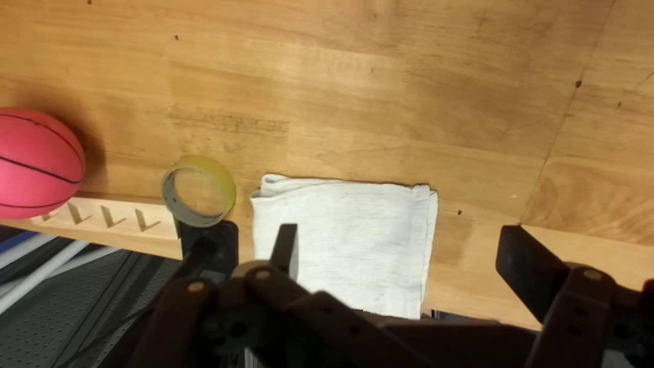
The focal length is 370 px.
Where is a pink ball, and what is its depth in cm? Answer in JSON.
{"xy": [42, 154], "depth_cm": 36.7}
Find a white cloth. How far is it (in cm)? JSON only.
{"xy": [366, 223], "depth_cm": 43.0}
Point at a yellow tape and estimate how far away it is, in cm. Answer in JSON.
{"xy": [201, 164], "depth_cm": 42.2}
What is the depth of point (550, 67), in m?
0.332
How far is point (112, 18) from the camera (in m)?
0.378
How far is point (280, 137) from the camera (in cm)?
40.7
